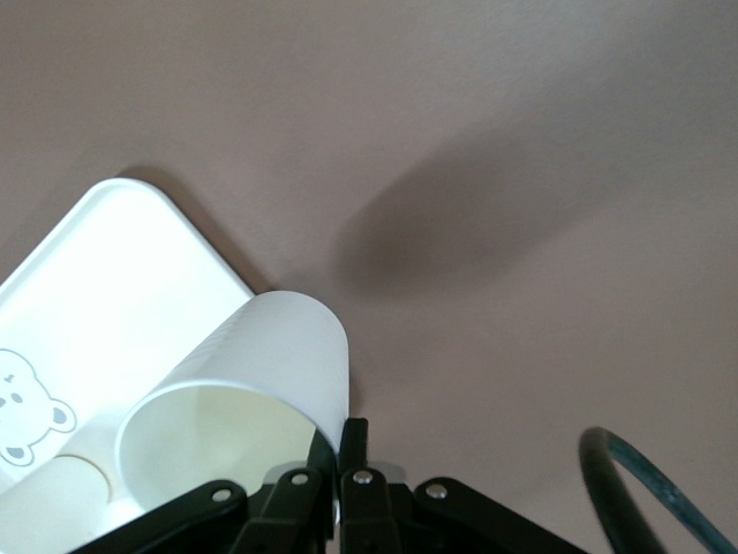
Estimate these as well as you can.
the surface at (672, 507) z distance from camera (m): 0.29
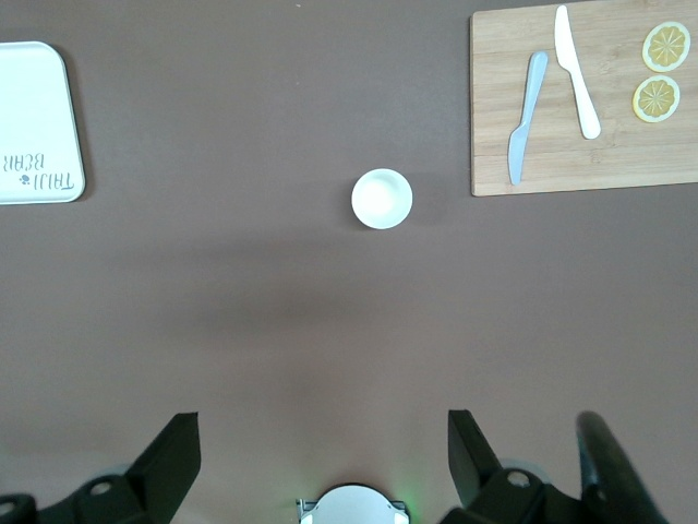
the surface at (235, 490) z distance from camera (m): 0.73
